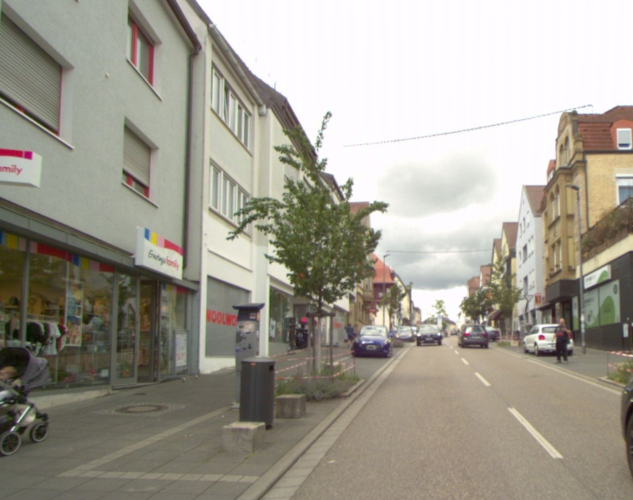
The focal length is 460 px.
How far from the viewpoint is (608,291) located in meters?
20.4

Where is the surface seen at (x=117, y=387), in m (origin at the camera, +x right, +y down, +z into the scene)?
(-4.00, 2.96, 10.62)

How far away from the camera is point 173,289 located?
13.2 m

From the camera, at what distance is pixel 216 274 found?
15339 millimetres

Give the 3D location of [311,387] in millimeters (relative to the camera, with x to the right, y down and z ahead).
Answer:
(-53, 2887, 9683)

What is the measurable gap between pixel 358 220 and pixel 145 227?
5187mm

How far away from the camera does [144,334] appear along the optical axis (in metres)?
13.5

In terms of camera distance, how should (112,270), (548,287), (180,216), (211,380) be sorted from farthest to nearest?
(548,287) > (180,216) > (211,380) > (112,270)

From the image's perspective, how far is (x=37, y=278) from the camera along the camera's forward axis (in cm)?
1324

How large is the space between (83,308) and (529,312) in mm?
37358

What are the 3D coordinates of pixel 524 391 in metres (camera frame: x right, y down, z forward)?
(5.04, 3.39, 10.03)

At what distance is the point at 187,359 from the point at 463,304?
45609mm

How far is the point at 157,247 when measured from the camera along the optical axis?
1165cm

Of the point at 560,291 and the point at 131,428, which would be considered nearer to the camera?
the point at 131,428

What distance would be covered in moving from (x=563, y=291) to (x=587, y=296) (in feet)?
7.56

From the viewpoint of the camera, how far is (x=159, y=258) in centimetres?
1163

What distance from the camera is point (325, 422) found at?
777 cm

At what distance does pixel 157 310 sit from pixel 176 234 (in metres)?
2.77

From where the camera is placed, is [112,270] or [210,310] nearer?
[112,270]

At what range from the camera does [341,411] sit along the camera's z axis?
28.4 feet

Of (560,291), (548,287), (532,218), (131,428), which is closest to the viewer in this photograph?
(131,428)

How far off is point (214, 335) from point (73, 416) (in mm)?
6565

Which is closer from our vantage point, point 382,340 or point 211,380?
point 211,380
